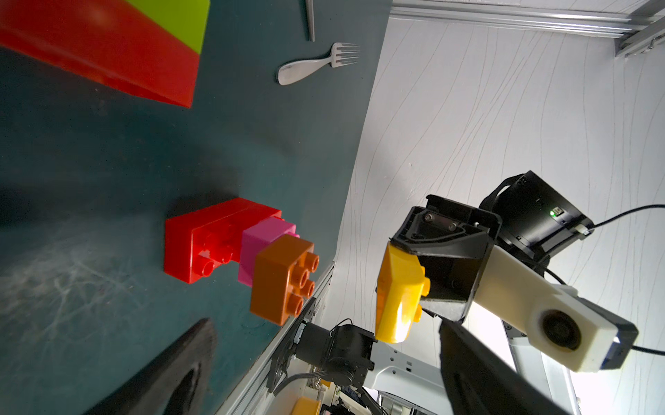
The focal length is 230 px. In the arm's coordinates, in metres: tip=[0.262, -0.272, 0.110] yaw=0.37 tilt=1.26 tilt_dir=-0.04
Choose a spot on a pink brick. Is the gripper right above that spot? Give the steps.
Pink brick: pixel (259, 235)
Spot straight below the gripper: (139, 254)
Offset right in the picture ≈ 0.035 m
Offset up in the picture ≈ -0.010 m (measured in the arm's xy plane; from this camera angle, the point appears above the landing spot)
Picture right, in the arm's axes = (cos(yaw), sin(yaw)) = (cos(0.37), sin(0.37)) = (0.932, 0.362)
Picture up, in the arm's axes = (-sin(yaw), cos(yaw)) = (-0.362, 0.932)
Move = offset right × picture right + offset up × picture up = 0.035 × (0.932, 0.362) + (-0.010) × (-0.362, 0.932) = (0.036, 0.003) m
New position = tip + move = (0.262, -0.272) + (0.036, 0.003) = (0.298, -0.269) m
Distance to move = √(0.036² + 0.003²) = 0.036 m
Lined up (within 0.02 m)? 0.036 ≥ 0.02, so no
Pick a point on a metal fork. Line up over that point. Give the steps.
Metal fork: pixel (345, 52)
Spot straight below the gripper: (139, 254)
Offset right in the picture ≈ 0.341 m
Offset up in the picture ≈ -0.020 m (measured in the arm's xy plane; from this camera angle, the point appears above the landing spot)
Picture right, in the arm's axes = (cos(yaw), sin(yaw)) = (cos(0.37), sin(0.37)) = (0.932, 0.362)
Picture up, in the arm's axes = (-sin(yaw), cos(yaw)) = (-0.362, 0.932)
Move = offset right × picture right + offset up × picture up = 0.341 × (0.932, 0.362) + (-0.020) × (-0.362, 0.932) = (0.325, 0.105) m
New position = tip + move = (0.262, -0.272) + (0.325, 0.105) = (0.587, -0.167) m
Distance to move = √(0.325² + 0.105²) = 0.342 m
Lined up to begin with (within 0.02 m)? 0.342 ≥ 0.02, so no
